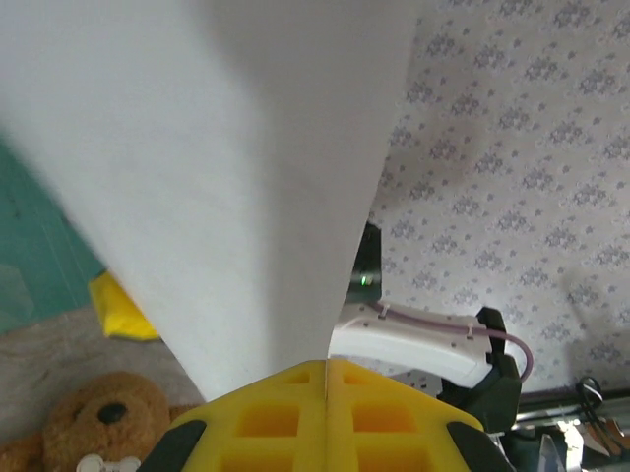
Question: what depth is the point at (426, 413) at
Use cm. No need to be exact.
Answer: 6 cm or so.

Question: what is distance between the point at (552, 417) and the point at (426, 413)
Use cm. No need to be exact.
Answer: Around 81 cm.

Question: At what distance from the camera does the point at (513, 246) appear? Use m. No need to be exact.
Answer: I'd say 0.73 m.

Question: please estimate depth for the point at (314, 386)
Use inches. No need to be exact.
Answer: Somewhere near 3 in.

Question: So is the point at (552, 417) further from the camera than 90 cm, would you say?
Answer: nope

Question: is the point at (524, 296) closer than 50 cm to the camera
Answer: nope

